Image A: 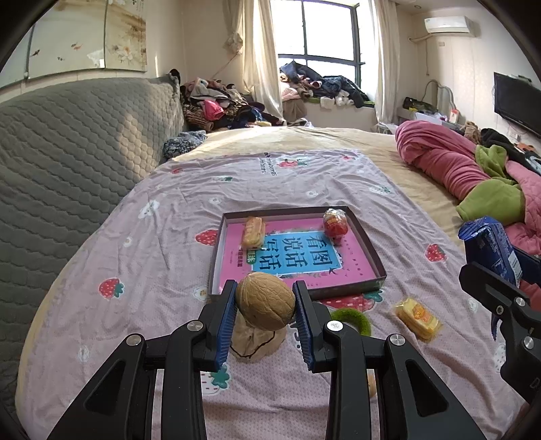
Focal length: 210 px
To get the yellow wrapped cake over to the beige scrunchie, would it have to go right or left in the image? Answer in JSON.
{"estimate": "left"}
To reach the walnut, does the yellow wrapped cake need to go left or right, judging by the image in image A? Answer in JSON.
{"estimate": "left"}
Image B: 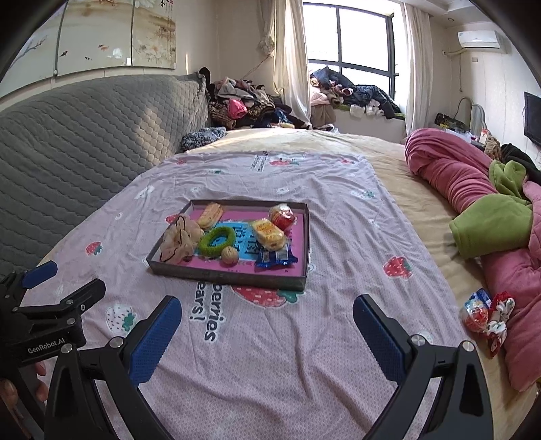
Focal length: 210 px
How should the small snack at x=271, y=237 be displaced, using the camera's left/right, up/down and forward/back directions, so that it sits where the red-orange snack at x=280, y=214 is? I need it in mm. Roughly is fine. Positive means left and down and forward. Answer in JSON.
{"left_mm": -20, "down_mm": -45, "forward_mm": 62}
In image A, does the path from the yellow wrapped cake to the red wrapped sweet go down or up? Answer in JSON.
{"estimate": "up"}
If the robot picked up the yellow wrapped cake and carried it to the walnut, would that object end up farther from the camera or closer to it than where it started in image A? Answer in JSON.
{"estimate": "closer"}
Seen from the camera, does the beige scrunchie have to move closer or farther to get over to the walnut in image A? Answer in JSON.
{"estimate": "closer"}
